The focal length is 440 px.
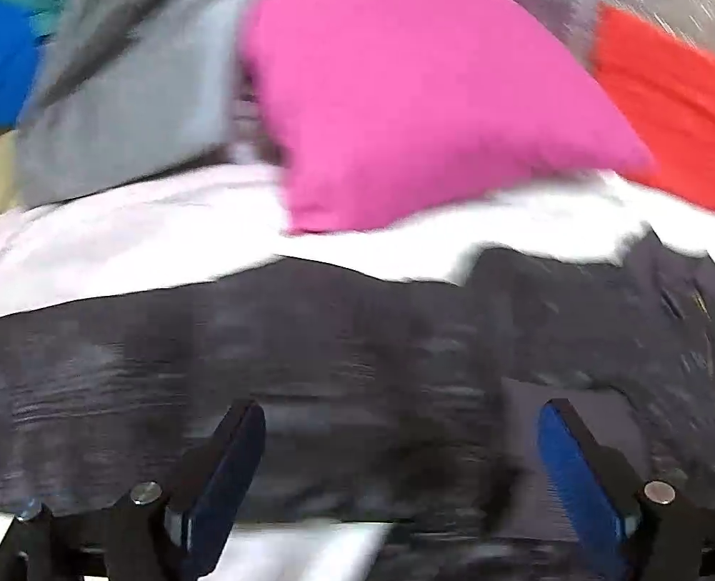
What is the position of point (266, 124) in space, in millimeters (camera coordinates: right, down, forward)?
(-92, -161, 403)

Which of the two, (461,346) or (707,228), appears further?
(707,228)

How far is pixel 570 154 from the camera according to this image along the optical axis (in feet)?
1.20

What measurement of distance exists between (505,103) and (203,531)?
388 mm

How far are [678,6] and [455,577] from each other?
3.240ft

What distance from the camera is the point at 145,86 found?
15.67 inches

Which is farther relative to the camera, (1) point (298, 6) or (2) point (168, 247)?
(1) point (298, 6)

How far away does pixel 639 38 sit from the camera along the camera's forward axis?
0.60 meters

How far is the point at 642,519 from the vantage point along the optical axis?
0.193ft

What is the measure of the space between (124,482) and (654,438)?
0.31 metres

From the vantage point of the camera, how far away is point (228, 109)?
0.40 metres

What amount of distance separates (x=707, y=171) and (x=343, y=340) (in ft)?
2.39

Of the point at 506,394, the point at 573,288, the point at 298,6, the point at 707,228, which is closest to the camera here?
the point at 506,394

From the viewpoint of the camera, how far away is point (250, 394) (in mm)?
210

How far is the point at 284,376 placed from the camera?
21.5 cm

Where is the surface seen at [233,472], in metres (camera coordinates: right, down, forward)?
(-0.027, 0.038, 0.084)

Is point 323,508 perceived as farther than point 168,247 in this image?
No

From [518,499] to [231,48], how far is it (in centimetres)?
47.0

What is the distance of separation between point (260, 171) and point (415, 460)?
34.7 centimetres

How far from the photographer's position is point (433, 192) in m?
0.36

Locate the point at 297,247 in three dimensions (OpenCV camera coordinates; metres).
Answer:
(-0.047, -0.033, 0.341)

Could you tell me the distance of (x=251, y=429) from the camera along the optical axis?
0.317 feet

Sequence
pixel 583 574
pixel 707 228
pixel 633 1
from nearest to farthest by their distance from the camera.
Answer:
pixel 583 574 < pixel 707 228 < pixel 633 1
